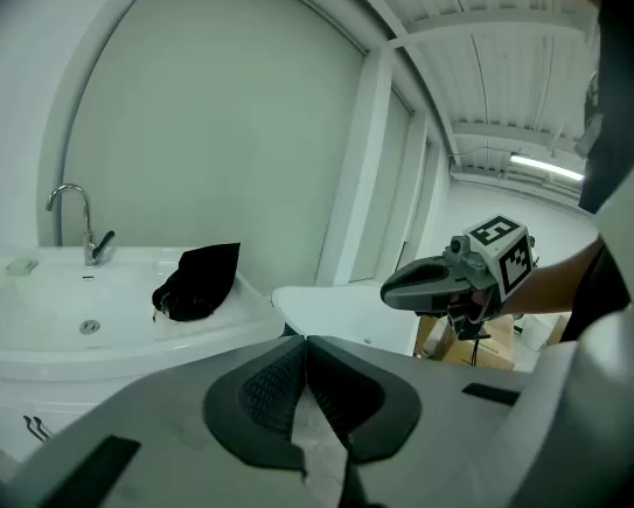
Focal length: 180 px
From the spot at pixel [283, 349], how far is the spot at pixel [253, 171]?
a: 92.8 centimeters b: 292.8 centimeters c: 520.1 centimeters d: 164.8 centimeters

a

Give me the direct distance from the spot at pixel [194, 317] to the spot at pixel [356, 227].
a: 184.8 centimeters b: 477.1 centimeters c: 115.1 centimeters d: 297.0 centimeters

c

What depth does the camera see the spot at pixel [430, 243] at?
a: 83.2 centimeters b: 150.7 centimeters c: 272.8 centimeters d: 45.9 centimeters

c

